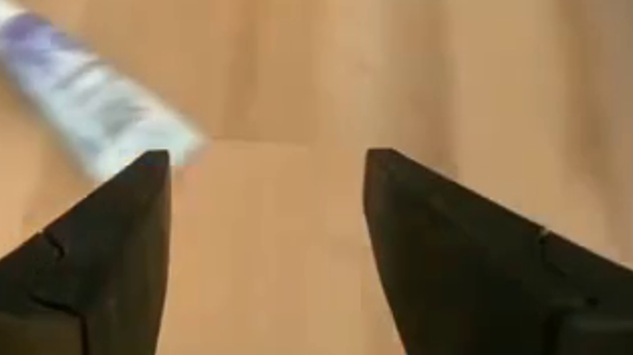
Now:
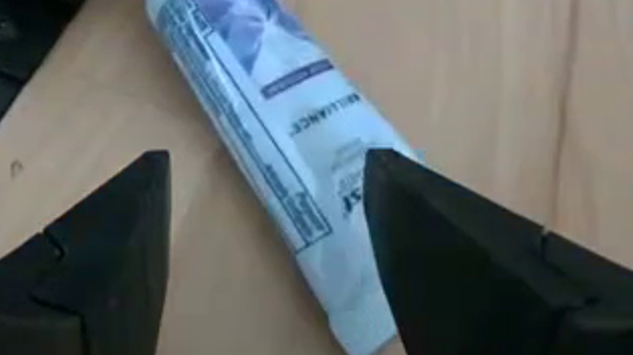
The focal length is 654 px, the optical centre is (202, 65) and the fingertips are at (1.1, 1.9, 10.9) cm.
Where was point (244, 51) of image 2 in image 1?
[49, 70]
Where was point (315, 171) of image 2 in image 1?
[93, 122]
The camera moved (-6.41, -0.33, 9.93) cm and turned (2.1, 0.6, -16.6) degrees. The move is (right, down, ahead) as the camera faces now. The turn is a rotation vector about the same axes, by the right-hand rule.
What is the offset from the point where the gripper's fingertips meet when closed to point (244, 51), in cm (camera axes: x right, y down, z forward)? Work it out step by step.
Same point in image 1: (49, 70)
Lens distortion: small
With the camera's turn undone = (49, 70) rotated by (-2.1, -0.6, 16.6) degrees = (43, 49)
Disparity in x = 43 − 244 = -201 px
Pixels from centre = 43 − 202 = -159 px
Depth = (focal length × move right − pixels from centre × move ahead) ÷ disparity = (654 × (-6.41) − (-159) × 9.93) ÷ (-201) = (-4192.14 − (-1578.87)) ÷ (-201) = -2613.27 ÷ (-201) = 13.0 cm
Right of the camera = (x − centre x) × depth ÷ focal length = (244 − 202) × 13.0 ÷ 654 = 0.8 cm
Down from the camera = (y − centre y) × depth ÷ focal length = (51 − 65) × 13.0 ÷ 654 = -0.3 cm
Offset = (right, down, depth) − fingertips = (0.8, -0.3, 13.0) − (1.1, 1.9, 10.9) = (-0.3, -2.2, 2.1) cm
If I closed now, would that point be between the fingertips? no
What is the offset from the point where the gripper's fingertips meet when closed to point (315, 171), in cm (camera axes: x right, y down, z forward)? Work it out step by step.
Same point in image 1: (93, 122)
Lens distortion: small
With the camera's turn undone = (93, 122) rotated by (-2.1, -0.6, 16.6) degrees = (70, 111)
Disparity in x = 70 − 315 = -245 px
Pixels from centre = 70 − 202 = -132 px
Depth = (focal length × move right − pixels from centre × move ahead) ÷ disparity = (654 × (-6.41) − (-132) × 9.93) ÷ (-245) = (-4192.14 − (-1310.76)) ÷ (-245) = -2881.38 ÷ (-245) = 11.8 cm
Right of the camera = (x − centre x) × depth ÷ focal length = (315 − 202) × 11.8 ÷ 654 = 2.0 cm
Down from the camera = (y − centre y) × depth ÷ focal length = (171 − 65) × 11.8 ÷ 654 = 1.9 cm
Offset = (right, down, depth) − fingertips = (2.0, 1.9, 11.8) − (1.1, 1.9, 10.9) = (0.9, 0.0, 0.9) cm
If I closed now, would that point be between the fingertips? maybe
